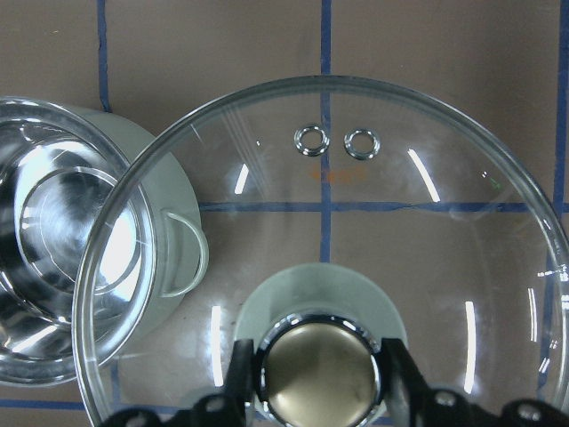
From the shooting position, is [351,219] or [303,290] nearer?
[303,290]

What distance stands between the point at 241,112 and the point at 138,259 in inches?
10.49

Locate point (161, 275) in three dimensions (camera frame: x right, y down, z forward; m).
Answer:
(-0.102, 0.050, 0.337)

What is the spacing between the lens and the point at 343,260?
1.457ft

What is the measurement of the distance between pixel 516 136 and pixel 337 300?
349 mm

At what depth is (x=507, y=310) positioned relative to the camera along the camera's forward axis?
1.349 feet

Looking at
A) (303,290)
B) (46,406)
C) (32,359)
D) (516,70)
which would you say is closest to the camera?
(303,290)

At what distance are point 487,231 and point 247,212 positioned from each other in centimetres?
24.5

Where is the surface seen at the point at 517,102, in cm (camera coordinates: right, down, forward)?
(23.3, -11.2, 41.5)

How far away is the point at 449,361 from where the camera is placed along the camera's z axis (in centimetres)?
44.0

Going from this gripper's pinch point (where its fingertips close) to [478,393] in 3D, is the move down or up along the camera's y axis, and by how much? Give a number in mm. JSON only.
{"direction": "down", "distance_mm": 119}

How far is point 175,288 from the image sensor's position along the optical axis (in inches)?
13.73

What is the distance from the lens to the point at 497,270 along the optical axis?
41.2 centimetres

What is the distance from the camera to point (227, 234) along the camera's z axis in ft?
1.482

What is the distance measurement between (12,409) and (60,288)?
0.198 meters

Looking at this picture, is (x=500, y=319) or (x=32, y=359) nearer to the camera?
(x=32, y=359)

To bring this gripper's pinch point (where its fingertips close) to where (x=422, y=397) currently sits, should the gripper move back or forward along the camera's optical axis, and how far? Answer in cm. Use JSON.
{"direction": "back", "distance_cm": 4.7}

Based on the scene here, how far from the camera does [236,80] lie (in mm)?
439

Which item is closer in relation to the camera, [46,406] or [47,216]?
[47,216]

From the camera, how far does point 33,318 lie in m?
0.414

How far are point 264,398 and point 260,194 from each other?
31.3cm

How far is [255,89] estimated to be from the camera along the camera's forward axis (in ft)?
0.650

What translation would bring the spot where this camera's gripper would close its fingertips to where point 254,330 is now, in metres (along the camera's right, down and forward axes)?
(-0.025, -0.010, 0.008)

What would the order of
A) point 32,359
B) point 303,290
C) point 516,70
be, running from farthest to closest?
point 516,70
point 32,359
point 303,290

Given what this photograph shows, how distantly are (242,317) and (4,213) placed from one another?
1.215 ft

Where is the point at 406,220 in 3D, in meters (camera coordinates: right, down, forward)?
(0.127, 0.007, 0.435)

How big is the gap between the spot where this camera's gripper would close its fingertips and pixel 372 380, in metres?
0.026
